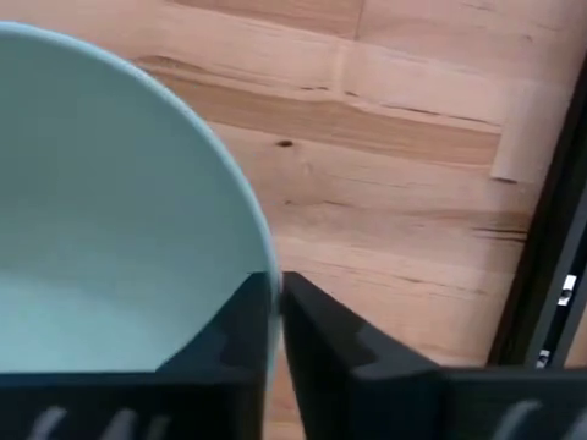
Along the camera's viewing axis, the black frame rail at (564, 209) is 6.9 inches out.
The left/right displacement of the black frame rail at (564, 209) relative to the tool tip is 5.3 inches to the right.
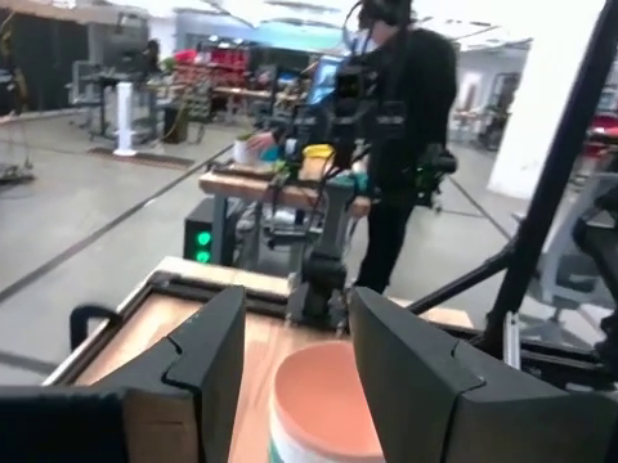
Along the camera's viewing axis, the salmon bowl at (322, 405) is 16.5 inches out.
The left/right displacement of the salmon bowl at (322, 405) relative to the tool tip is 1.8 inches to the right.
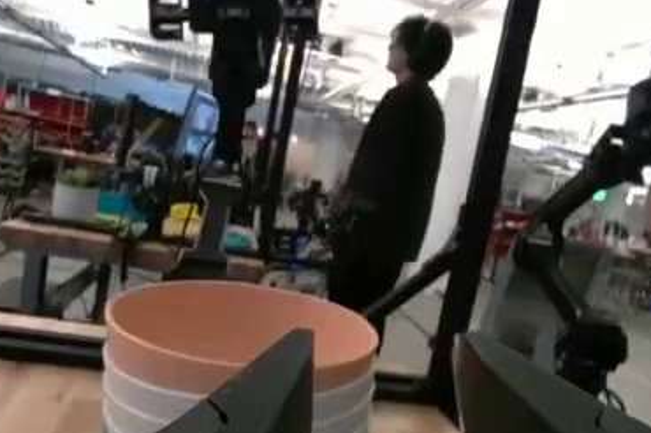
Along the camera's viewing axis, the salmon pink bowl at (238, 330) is 14.9 inches out.
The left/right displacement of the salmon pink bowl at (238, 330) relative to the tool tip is 3.2 inches to the left.
